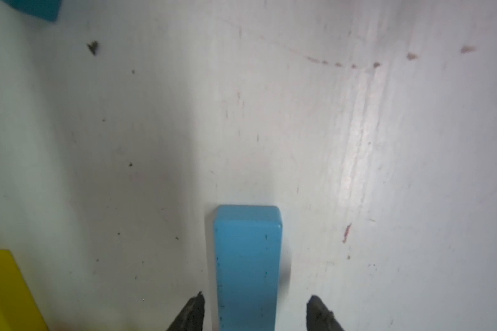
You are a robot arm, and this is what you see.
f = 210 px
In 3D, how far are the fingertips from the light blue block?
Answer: Around 0.9 centimetres, I'd say.
